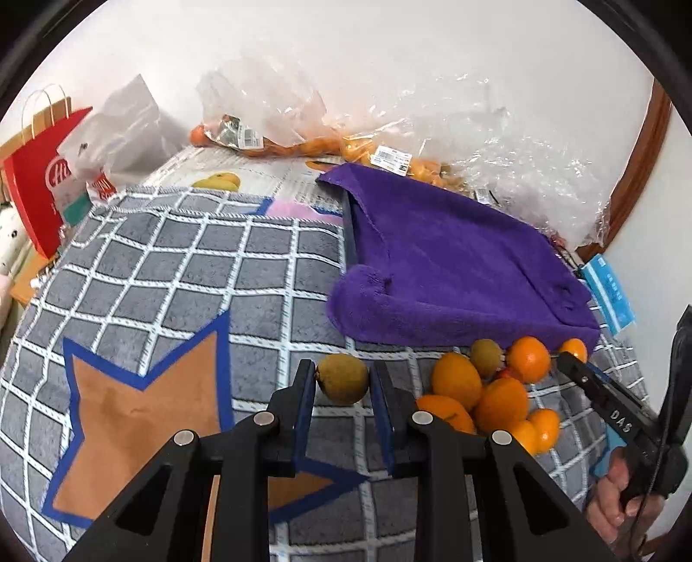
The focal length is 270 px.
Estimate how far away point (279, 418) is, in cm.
7.7
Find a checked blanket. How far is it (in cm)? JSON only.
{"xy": [182, 277], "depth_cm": 16.7}
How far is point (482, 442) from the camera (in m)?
0.066
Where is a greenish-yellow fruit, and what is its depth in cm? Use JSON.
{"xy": [343, 378], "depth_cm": 11.4}
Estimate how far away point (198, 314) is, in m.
0.153
